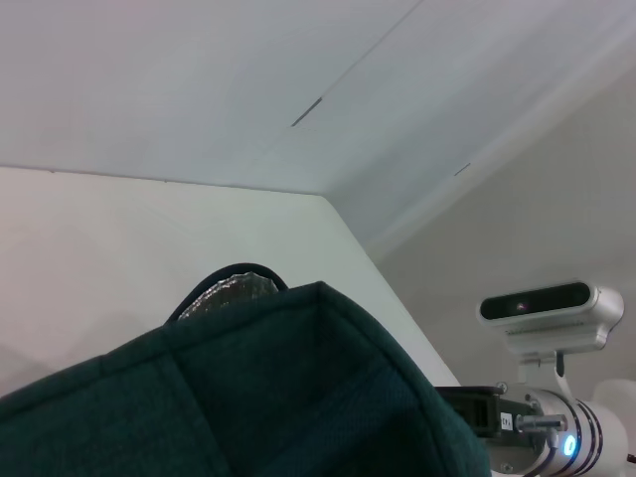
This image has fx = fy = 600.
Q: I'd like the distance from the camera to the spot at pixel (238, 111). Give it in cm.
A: Around 55 cm.
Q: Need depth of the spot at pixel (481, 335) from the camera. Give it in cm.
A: Around 156 cm.
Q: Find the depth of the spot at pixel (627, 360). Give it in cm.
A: Around 148 cm.
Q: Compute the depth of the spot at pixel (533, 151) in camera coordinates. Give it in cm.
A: Around 146 cm.
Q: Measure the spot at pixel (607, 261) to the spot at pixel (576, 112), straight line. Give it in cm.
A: Around 36 cm.
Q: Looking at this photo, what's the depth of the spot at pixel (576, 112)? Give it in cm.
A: Around 142 cm.
